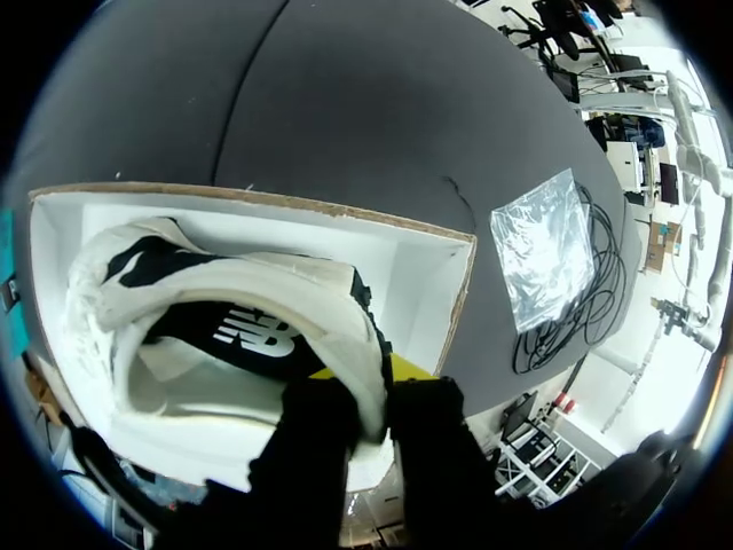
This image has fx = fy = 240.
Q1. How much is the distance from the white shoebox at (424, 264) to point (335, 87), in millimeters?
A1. 183

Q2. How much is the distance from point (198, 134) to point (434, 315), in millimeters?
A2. 251

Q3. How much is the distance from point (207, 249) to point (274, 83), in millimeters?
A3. 162

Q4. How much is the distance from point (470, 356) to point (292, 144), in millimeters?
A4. 347

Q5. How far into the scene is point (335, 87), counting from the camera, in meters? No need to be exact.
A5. 0.18

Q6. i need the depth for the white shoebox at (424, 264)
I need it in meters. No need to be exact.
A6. 0.19

